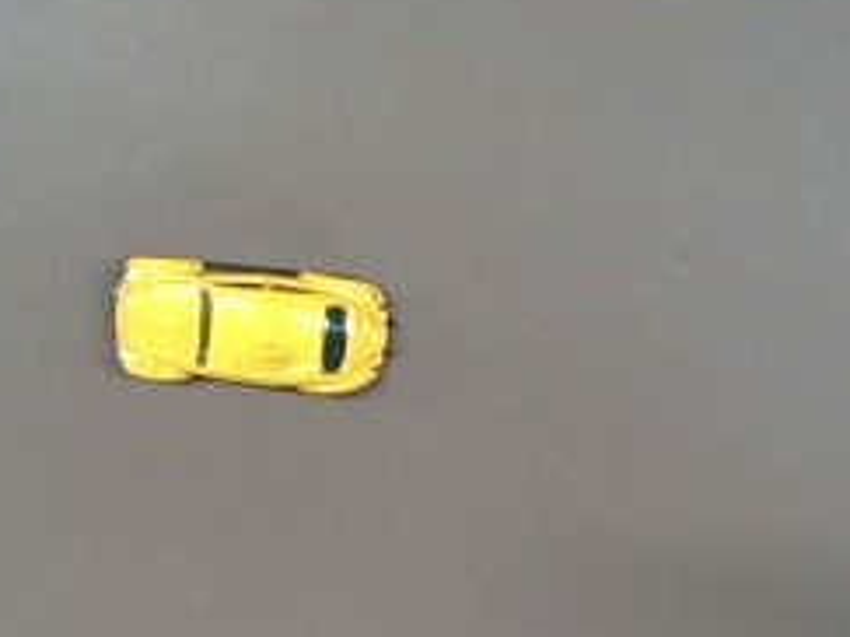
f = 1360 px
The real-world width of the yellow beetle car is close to 1.8 inches.
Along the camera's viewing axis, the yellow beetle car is 20.1 inches out.
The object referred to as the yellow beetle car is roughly 4.1 inches long.
